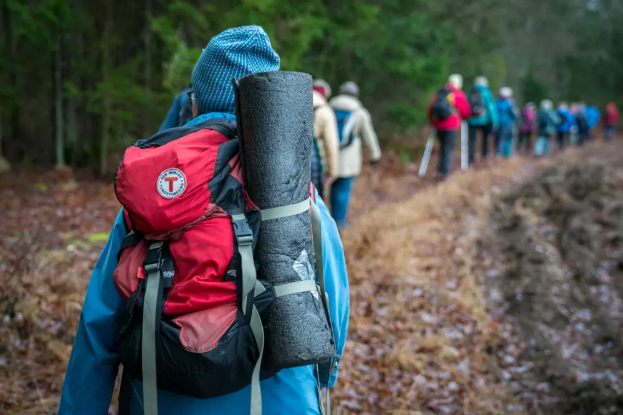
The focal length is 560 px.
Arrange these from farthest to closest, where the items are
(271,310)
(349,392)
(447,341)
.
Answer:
(447,341), (349,392), (271,310)

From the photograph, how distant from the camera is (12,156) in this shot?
13.5 metres

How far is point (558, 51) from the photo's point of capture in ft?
128

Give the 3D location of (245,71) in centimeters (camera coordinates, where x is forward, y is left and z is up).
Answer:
(203, 24, 49)

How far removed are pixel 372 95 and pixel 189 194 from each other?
48.2ft

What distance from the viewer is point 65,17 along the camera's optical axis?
1056cm

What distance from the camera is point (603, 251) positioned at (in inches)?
363

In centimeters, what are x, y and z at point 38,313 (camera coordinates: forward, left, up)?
(480, 232, -91)

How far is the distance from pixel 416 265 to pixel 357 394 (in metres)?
2.98

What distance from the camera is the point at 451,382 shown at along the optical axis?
5266 millimetres

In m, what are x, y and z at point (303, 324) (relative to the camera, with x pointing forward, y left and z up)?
(1.78, 0.03, -0.37)

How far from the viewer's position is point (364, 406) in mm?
4699

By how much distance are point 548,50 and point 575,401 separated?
127 feet

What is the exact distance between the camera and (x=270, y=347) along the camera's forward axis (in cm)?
178

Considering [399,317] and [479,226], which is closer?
[399,317]

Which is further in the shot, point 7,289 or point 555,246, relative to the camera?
point 555,246

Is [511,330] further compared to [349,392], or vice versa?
[511,330]

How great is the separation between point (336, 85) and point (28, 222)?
9190 mm

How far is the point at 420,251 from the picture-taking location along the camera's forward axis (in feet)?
26.1

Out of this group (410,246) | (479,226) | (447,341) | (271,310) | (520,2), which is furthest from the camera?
(520,2)

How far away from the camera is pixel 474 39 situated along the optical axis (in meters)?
18.0

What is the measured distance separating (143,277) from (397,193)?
1081cm

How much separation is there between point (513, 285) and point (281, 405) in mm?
6497
